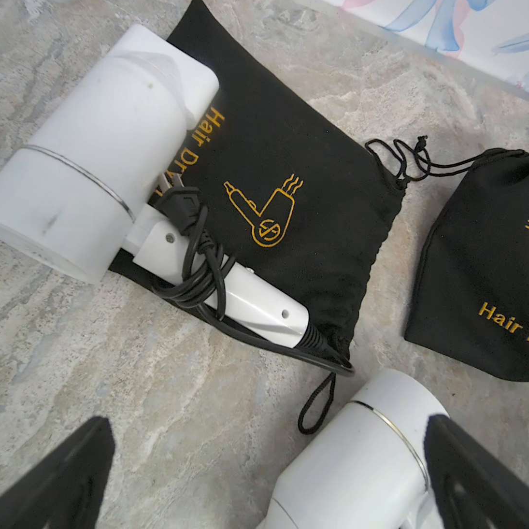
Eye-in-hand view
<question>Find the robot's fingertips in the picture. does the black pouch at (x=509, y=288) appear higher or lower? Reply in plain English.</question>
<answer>In the picture, the black pouch at (x=509, y=288) appears higher than the robot's fingertips.</answer>
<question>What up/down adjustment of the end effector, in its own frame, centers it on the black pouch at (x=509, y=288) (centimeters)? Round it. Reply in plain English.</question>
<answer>Move the gripper 7 centimeters down.</answer>
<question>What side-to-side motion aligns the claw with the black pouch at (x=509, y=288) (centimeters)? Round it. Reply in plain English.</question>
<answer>That's 21 centimeters to the right.</answer>
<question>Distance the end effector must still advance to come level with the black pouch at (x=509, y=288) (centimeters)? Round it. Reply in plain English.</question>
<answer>18 centimeters from the fingertips.</answer>
